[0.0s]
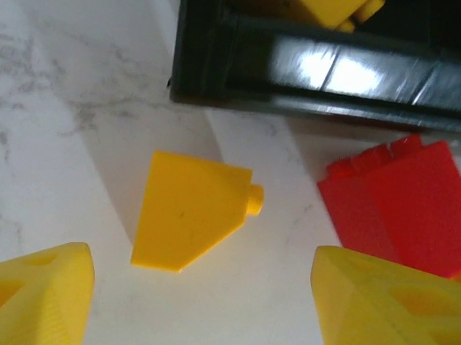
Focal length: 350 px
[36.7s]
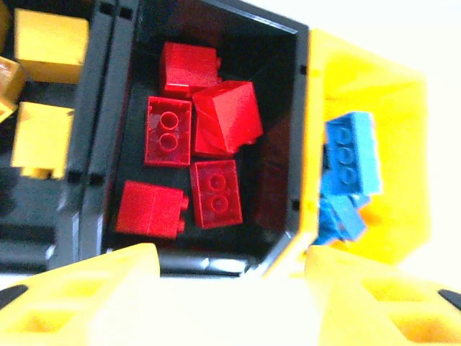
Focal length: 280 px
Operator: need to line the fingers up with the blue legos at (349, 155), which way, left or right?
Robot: right
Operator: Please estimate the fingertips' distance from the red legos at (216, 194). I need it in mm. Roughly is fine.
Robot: 117
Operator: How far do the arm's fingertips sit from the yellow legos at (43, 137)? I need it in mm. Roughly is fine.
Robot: 141
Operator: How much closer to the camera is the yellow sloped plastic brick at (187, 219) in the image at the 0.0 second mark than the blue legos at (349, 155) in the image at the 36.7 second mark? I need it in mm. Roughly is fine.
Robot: 125
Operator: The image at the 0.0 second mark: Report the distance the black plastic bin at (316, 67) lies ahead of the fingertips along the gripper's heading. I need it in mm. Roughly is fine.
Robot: 32
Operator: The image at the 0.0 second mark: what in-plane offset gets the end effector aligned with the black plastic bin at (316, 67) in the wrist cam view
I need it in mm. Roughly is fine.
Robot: right: 32, up: 45
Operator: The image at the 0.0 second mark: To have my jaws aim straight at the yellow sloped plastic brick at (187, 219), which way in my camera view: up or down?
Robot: up
